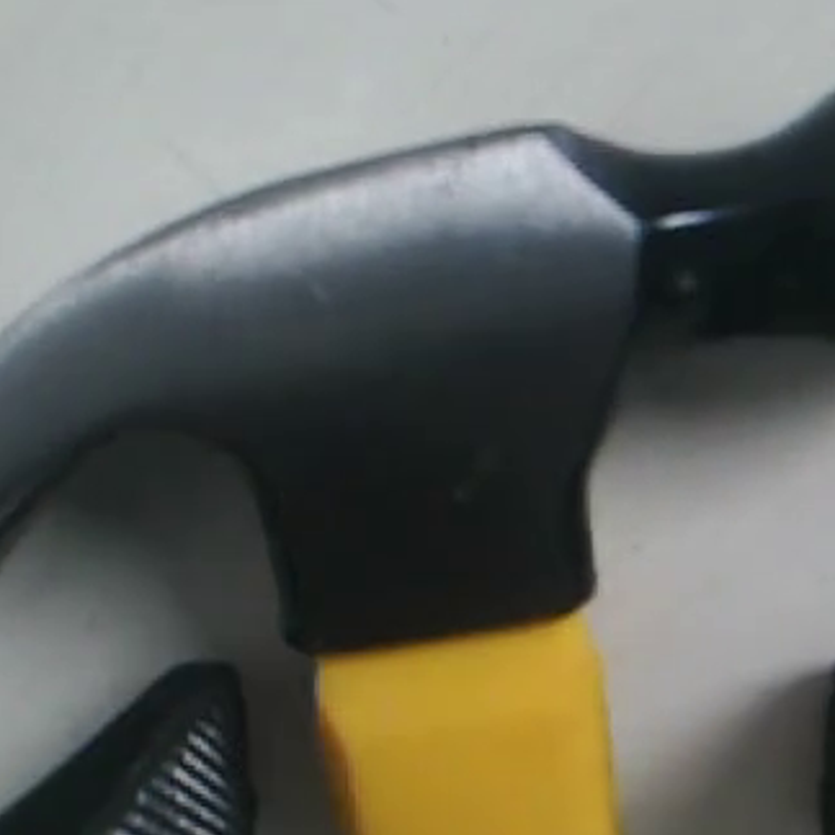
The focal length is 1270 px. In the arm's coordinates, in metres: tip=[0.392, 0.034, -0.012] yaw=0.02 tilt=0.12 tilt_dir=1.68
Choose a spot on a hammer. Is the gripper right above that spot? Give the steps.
Hammer: pixel (403, 331)
Going straight down, the gripper lands at: (543, 757)
Gap right in the image ≈ -0.011 m
Gap up in the image ≈ 0.044 m
Image right, in the arm's axes = (cos(yaw), sin(yaw)) = (cos(0.02), sin(0.02)) = (1.000, 0.020)
Image up, in the arm's axes = (-sin(yaw), cos(yaw)) = (-0.020, 1.000)
Move = gap right × image right + gap up × image up = -0.011 × (1.000, 0.020) + 0.044 × (-0.020, 1.000) = (-0.012, 0.044) m
Target = tip + move = (0.392, 0.034) + (-0.012, 0.044) = (0.380, 0.078) m
Distance to move = √((-0.012)² + 0.044²) = 0.046 m
Lined up (within 0.02 m)? 0.046 ≥ 0.02, so no
